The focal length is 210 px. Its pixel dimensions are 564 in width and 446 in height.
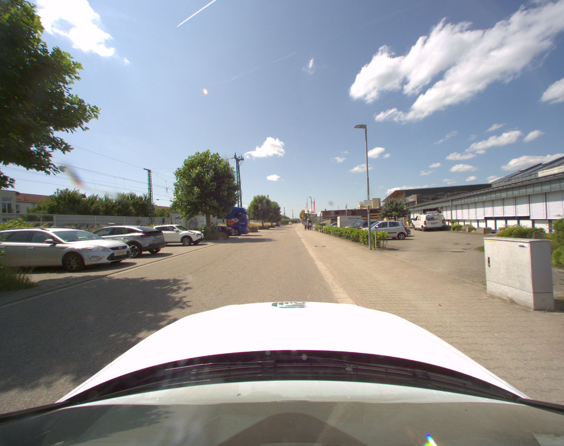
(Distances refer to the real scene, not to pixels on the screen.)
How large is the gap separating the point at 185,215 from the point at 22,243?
43.6 ft

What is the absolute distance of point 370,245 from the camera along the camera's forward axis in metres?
11.0

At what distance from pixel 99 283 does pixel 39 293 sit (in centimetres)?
110

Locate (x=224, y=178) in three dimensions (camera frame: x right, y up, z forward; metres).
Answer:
(-6.01, 4.24, 20.80)

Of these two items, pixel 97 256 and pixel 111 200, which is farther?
pixel 111 200

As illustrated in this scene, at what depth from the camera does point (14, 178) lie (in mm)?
5511

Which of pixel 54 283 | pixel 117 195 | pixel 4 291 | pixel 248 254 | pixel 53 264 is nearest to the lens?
pixel 4 291

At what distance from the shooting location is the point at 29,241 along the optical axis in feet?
23.9

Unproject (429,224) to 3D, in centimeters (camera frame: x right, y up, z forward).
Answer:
(1511, -30, 2221)

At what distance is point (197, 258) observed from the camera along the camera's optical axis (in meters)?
9.69

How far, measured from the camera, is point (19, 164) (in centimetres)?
556

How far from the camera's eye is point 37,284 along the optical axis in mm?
5409

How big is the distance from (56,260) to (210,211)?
41.6ft

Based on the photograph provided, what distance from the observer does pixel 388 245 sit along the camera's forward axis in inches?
492

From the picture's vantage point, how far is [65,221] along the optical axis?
1084 inches

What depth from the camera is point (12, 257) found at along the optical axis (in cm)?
536

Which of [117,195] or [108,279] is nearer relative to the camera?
[108,279]

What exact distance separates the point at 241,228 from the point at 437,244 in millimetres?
21037

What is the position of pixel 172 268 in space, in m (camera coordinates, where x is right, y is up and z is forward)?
(-4.07, -1.66, 7.57)

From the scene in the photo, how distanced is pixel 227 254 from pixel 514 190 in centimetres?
1828

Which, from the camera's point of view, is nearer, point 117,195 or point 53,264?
point 53,264

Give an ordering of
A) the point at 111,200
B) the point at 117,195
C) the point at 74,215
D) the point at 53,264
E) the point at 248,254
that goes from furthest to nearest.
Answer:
the point at 117,195
the point at 111,200
the point at 74,215
the point at 248,254
the point at 53,264

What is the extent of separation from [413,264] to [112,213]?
151 feet
